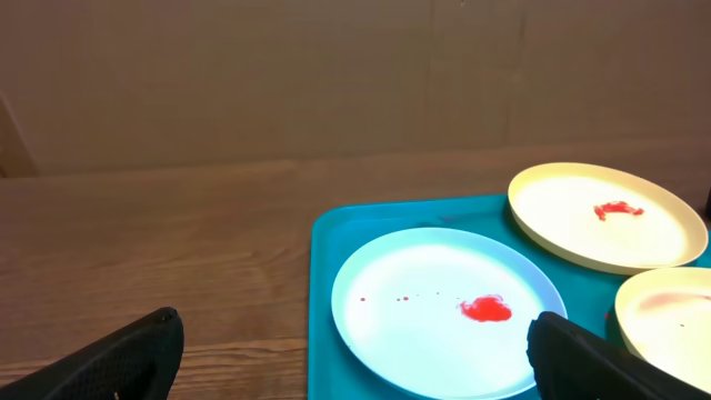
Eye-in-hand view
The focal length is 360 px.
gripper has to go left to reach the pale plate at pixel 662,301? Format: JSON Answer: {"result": false}
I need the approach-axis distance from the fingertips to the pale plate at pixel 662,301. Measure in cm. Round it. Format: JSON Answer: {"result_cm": 16}
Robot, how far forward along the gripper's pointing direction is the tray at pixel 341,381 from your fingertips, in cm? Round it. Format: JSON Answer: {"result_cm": 10}
